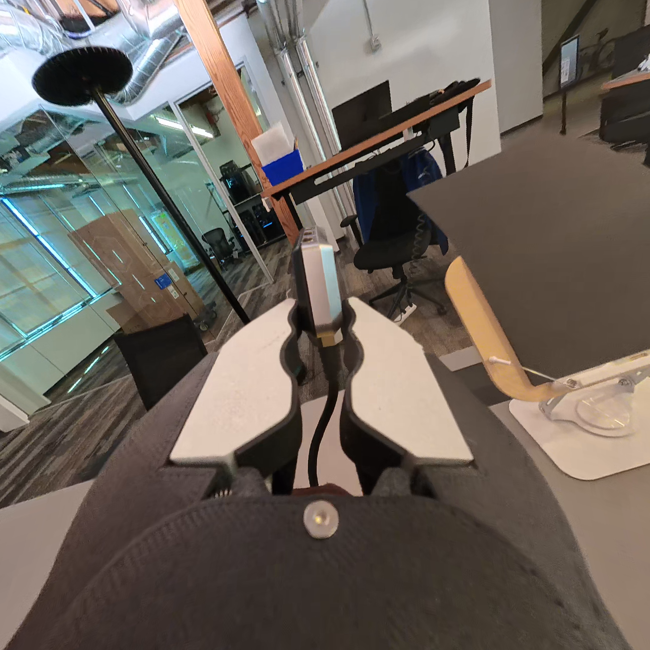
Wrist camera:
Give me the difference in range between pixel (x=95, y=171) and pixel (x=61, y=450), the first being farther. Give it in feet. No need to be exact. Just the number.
3
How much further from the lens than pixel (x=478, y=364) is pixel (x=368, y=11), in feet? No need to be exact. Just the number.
9
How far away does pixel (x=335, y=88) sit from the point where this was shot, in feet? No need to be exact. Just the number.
12
